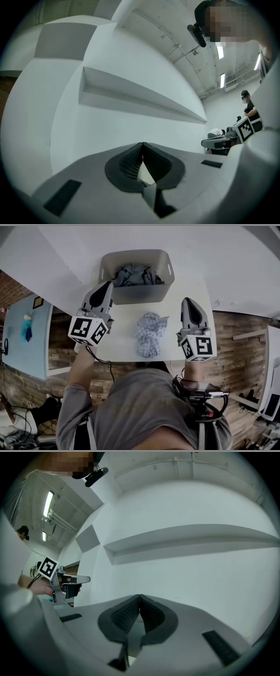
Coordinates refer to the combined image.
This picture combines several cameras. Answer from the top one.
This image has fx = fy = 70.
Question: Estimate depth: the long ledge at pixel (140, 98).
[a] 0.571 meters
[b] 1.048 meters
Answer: [a]

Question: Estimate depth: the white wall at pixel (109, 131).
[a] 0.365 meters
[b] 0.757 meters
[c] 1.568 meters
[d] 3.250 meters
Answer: [a]

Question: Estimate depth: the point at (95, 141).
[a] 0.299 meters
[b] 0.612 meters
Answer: [a]

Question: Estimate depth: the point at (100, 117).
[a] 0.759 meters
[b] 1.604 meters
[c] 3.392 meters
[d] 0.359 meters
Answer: [d]

